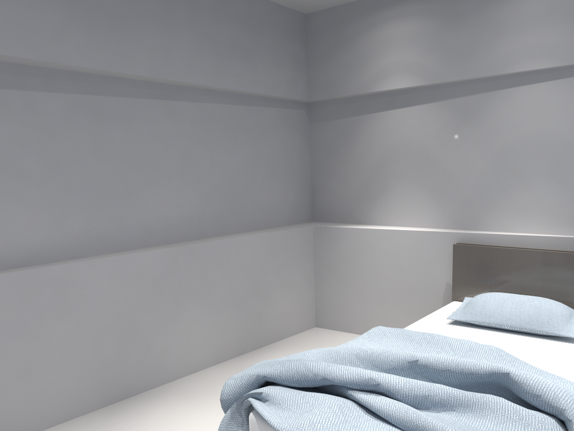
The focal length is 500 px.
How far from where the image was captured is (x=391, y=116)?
4049 millimetres

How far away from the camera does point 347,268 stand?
4.17m

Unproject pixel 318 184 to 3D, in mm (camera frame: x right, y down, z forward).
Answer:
(288, -282, 4595)

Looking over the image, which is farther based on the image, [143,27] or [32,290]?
[143,27]

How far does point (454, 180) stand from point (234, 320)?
1.96m

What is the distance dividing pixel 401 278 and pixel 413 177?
81 centimetres

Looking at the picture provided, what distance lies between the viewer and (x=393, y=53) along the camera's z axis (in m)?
3.90

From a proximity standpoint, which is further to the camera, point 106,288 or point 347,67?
point 347,67

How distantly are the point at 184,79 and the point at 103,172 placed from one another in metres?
0.83

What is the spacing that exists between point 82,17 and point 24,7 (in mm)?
313

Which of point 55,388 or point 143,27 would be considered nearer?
point 55,388

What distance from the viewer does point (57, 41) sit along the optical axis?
2679 mm

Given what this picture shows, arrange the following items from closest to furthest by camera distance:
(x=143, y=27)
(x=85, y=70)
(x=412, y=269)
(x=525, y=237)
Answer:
(x=85, y=70) < (x=143, y=27) < (x=525, y=237) < (x=412, y=269)

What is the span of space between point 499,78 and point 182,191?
2367 millimetres

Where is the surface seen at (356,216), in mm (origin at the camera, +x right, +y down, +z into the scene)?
(606, 12, 4353)

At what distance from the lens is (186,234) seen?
357 centimetres

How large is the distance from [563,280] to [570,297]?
0.11 metres

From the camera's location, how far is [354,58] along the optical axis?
4.11 metres

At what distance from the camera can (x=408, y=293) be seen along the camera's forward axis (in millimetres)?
3886

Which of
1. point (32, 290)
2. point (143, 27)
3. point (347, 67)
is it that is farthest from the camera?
point (347, 67)

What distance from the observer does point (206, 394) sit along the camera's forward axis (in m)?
3.13

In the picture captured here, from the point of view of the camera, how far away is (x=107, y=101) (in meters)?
3.07

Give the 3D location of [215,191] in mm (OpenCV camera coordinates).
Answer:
(-541, -184, 3760)
